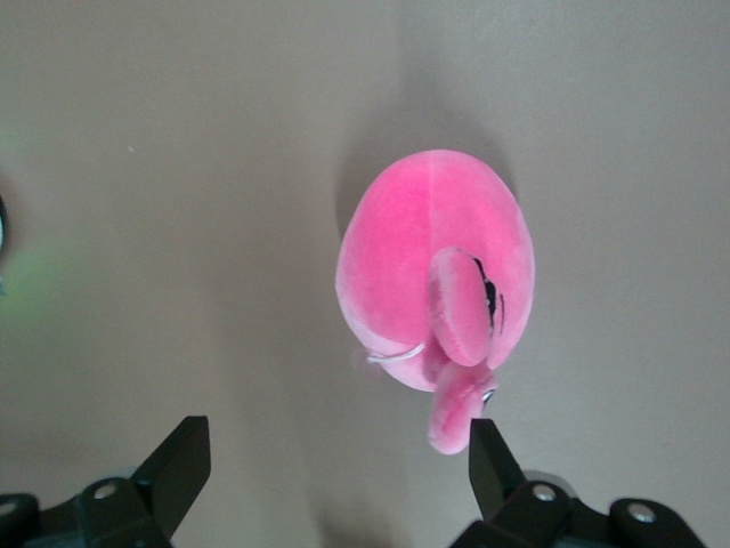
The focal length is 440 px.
Input: Is it more than 40 cm from the camera to pixel (x=199, y=420)?
1) No 2) Yes
Output: 1
Input: depth from camera for pixel (x=194, y=178)
1) 41 cm 2) 82 cm
Output: 1
Input: If you measured straight from pixel (x=559, y=497) to pixel (x=194, y=178) with a ruler, what would you get?
1) 19 cm 2) 39 cm 3) 80 cm
Output: 2
